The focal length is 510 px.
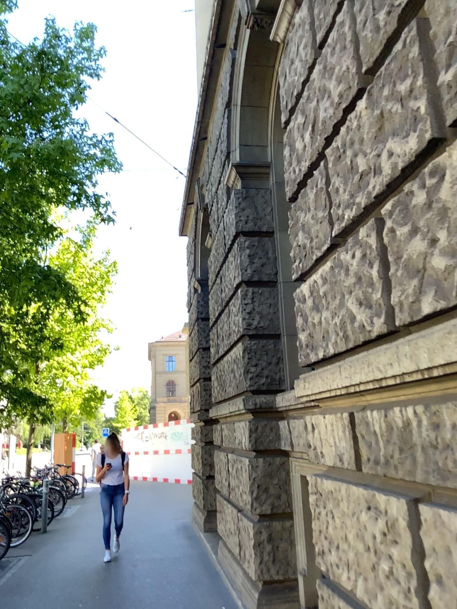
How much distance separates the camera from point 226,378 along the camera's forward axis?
4832mm

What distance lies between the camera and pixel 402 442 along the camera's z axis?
1.74m

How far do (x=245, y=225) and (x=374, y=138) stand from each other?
9.78 ft

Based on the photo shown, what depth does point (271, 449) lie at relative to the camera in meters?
4.36

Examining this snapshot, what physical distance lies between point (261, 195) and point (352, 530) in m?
3.51

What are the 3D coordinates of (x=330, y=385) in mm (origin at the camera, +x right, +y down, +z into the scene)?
(469, 383, 2346)

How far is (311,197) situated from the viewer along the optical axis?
2.63m

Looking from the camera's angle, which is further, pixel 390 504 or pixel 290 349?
pixel 290 349

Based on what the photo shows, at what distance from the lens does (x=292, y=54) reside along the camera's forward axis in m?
2.96

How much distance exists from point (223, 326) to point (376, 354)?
3.12 meters

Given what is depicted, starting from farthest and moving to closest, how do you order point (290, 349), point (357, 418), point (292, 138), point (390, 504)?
point (290, 349) > point (292, 138) > point (357, 418) > point (390, 504)

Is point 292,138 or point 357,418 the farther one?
point 292,138

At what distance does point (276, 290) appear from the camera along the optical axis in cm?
477

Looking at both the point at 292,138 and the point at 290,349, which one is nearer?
the point at 292,138

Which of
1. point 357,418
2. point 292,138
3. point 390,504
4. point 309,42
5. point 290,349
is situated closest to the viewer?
point 390,504

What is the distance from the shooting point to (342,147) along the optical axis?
87.1 inches

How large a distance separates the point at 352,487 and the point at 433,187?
50.1 inches

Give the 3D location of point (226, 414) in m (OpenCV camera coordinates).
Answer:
(-0.03, 1.06, 4.81)

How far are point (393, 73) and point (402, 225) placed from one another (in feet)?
1.81

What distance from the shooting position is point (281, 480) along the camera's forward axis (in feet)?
14.3

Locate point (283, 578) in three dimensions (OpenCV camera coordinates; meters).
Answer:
(0.45, 2.30, 4.24)

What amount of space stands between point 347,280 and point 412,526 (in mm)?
984

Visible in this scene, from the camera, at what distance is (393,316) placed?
1781 mm
